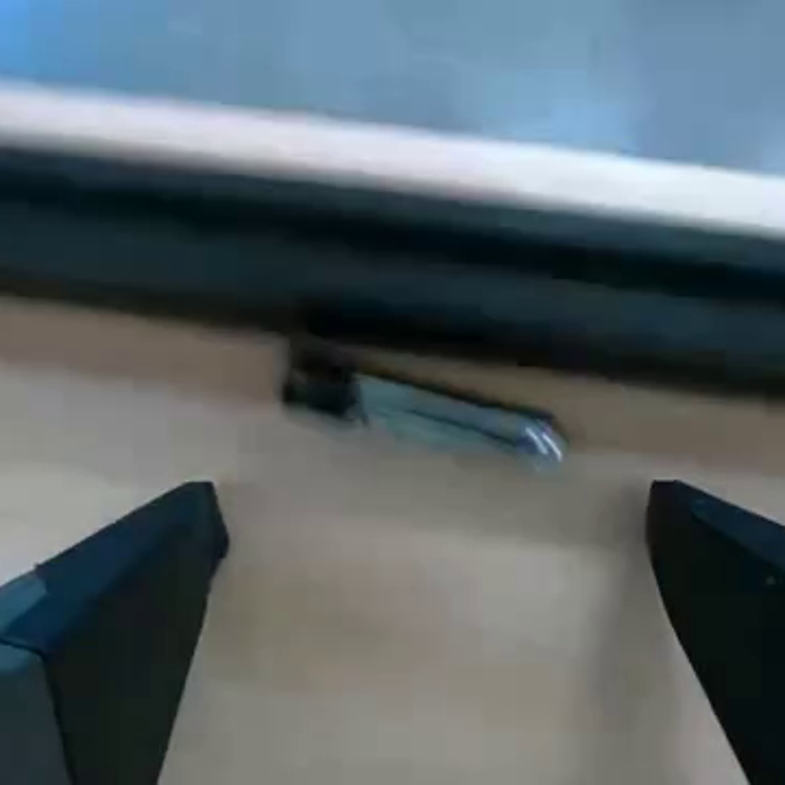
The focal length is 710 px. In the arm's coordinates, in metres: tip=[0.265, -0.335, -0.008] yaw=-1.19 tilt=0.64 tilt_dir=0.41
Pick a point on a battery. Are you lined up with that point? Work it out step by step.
Battery: pixel (432, 415)
Going straight down, the gripper lands at: (444, 514)
Error right in the image ≈ -0.002 m
Error up in the image ≈ 0.015 m
Image right, in the arm's axes = (cos(yaw), sin(yaw)) = (cos(-1.19), sin(-1.19)) = (0.372, -0.928)
Image up, in the arm's axes = (-sin(yaw), cos(yaw)) = (0.928, 0.372)
Move = error right × image right + error up × image up = -0.002 × (0.372, -0.928) + 0.015 × (0.928, 0.372) = (0.013, 0.007) m
New position = tip + move = (0.265, -0.335) + (0.013, 0.007) = (0.278, -0.328) m
Length of the move = √(0.013² + 0.007²) = 0.015 m
Lined up (within 0.02 m)? 0.015 < 0.02, so yes
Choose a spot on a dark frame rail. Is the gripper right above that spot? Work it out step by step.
Dark frame rail: pixel (336, 219)
Going straight down, the gripper lands at: (444, 514)
Error right in the image ≈ -0.015 m
Error up in the image ≈ 0.040 m
Image right, in the arm's axes = (cos(yaw), sin(yaw)) = (cos(-1.19), sin(-1.19)) = (0.372, -0.928)
Image up, in the arm's axes = (-sin(yaw), cos(yaw)) = (0.928, 0.372)
Move = error right × image right + error up × image up = -0.015 × (0.372, -0.928) + 0.040 × (0.928, 0.372) = (0.032, 0.029) m
New position = tip + move = (0.265, -0.335) + (0.032, 0.029) = (0.297, -0.306) m
Length of the move = √(0.032² + 0.029²) = 0.043 m
Lined up (within 0.02 m)? 0.043 ≥ 0.02, so no
